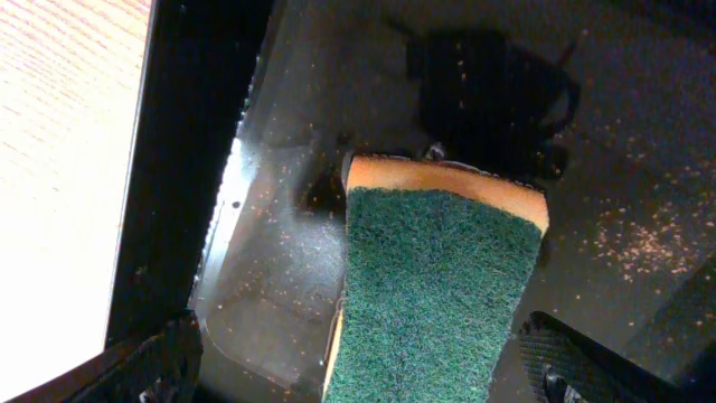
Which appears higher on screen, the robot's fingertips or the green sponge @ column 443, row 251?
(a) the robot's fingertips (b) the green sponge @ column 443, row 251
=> b
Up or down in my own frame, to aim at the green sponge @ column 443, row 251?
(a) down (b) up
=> b
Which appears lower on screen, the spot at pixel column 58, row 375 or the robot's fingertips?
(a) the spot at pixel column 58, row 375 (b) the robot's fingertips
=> a
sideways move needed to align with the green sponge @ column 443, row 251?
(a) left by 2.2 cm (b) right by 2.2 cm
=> b
